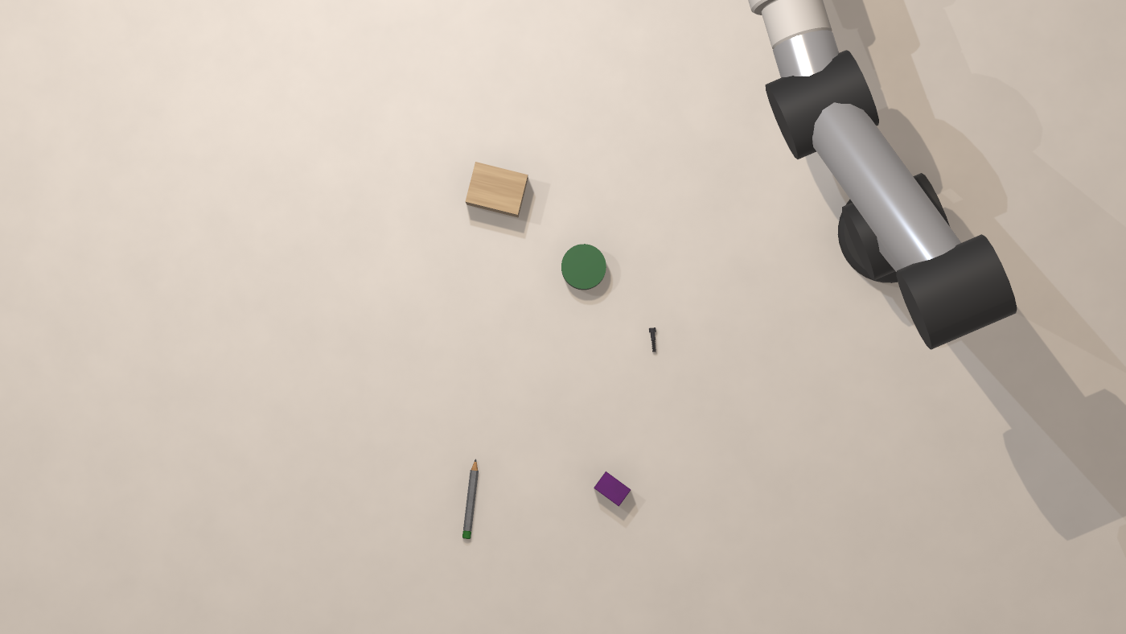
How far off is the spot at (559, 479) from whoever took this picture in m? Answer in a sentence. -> The depth is 3.23 m.
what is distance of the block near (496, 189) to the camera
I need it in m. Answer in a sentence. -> Its depth is about 3.19 m.
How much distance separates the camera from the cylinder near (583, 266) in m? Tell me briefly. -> Maybe 3.21 m.
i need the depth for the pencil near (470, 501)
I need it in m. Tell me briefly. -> Roughly 3.22 m from the viewpoint.
